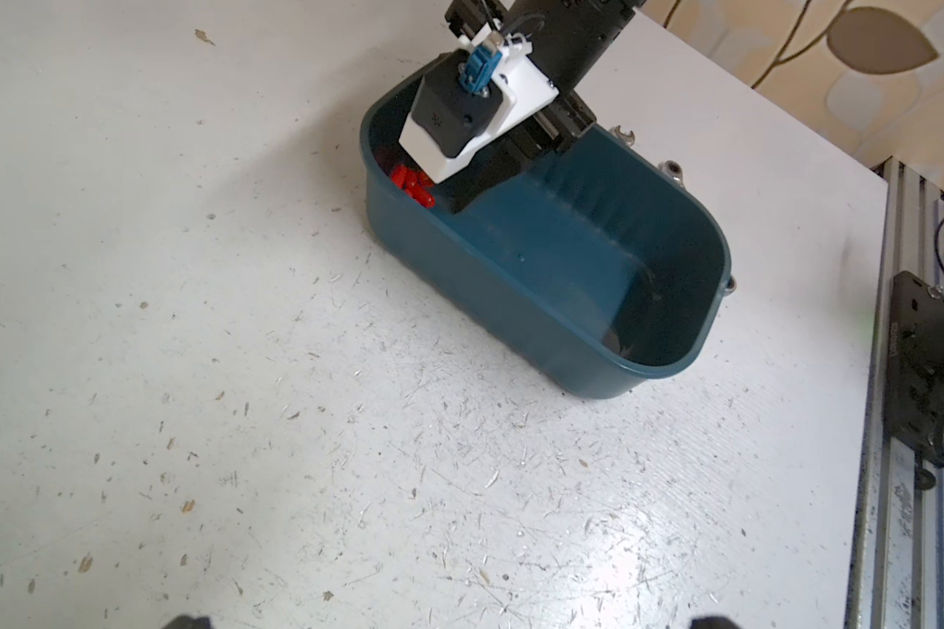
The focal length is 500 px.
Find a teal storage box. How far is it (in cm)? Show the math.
Pixel: (585, 259)
Opposite edges: (470, 315), (608, 133)
Apparent size = √((608 - 470)² + (315 - 133)²) = 228 px
Real size ≈ 16.7 cm
Distance from the camera = focal length · real size / apparent size = 500 · 16.7 / 228 = 36.6 cm
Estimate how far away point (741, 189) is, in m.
0.49
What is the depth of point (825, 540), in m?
0.34
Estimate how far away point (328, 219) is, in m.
0.34
